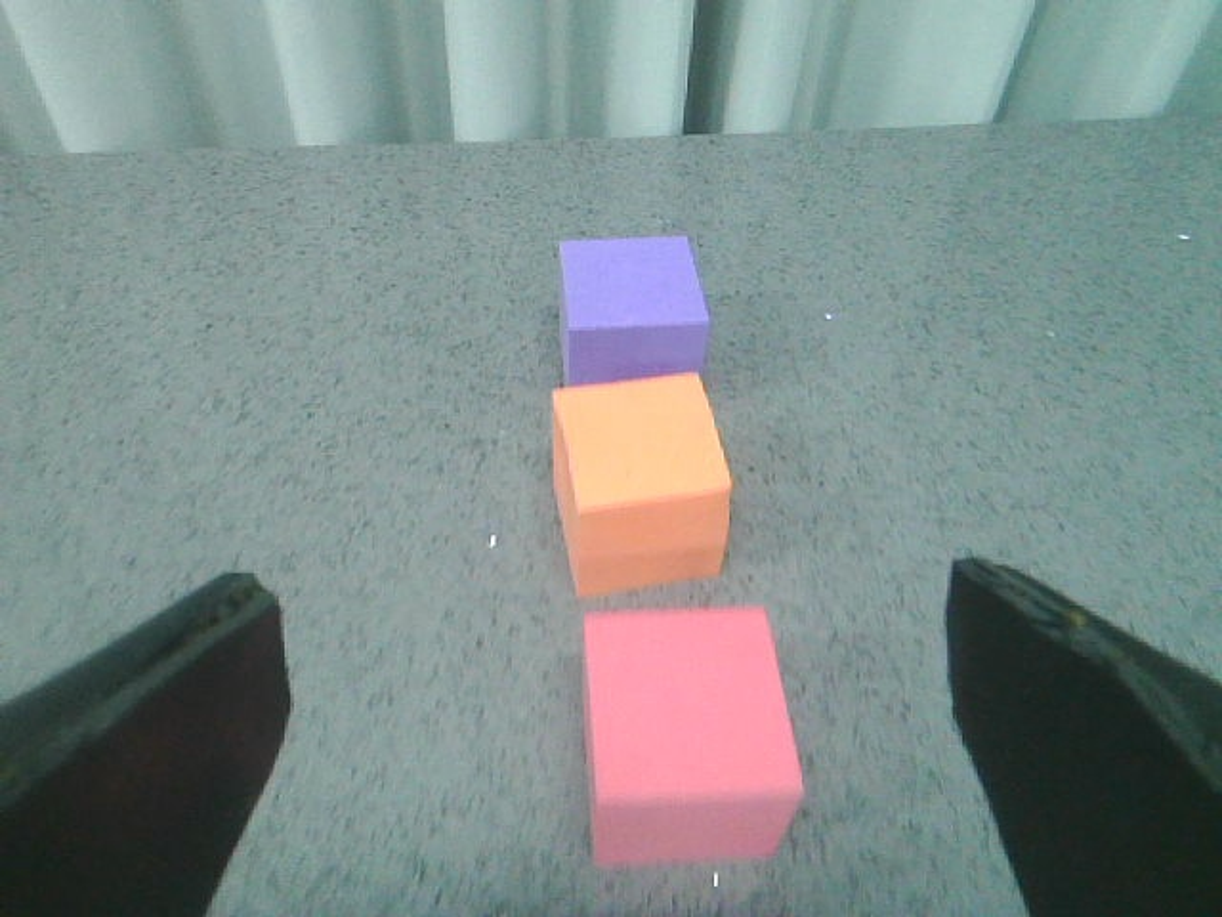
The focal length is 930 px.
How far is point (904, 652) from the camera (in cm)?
36.1
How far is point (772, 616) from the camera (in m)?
0.369
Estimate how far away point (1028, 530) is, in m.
0.403
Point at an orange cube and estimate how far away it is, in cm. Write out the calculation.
Pixel: (638, 459)
Opposite edges: (626, 381), (658, 581)
Apparent size = √((658 − 626)² + (581 − 381)²) = 203 px
Physical size ≈ 8.0 cm
Distance = focal length × physical size / apparent size = 930 × 8.0 / 203 = 36.7 cm
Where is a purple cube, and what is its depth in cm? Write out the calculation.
Pixel: (634, 316)
Opposite edges: (562, 312), (705, 306)
Apparent size = √((705 − 562)² + (312 − 306)²) = 143 px
Physical size ≈ 6.1 cm
Distance = focal length × physical size / apparent size = 930 × 6.1 / 143 = 39.7 cm
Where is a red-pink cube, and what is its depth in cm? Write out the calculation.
Pixel: (690, 730)
Opposite edges: (687, 609), (699, 859)
Apparent size = √((699 − 687)² + (859 − 609)²) = 250 px
Physical size ≈ 7.9 cm
Distance = focal length × physical size / apparent size = 930 × 7.9 / 250 = 29.4 cm
